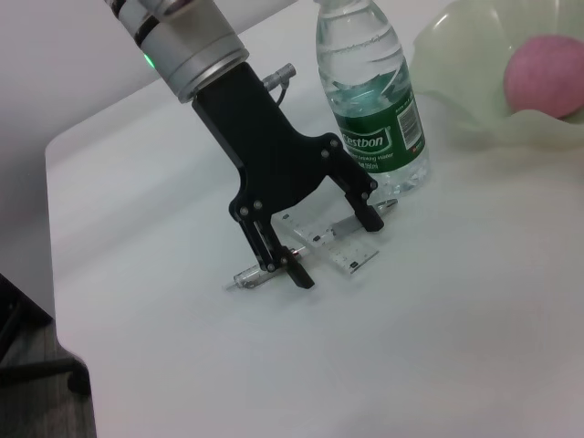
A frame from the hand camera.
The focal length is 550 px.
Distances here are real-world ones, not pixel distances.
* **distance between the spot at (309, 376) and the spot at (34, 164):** 23.0 inches
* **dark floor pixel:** (44, 407)
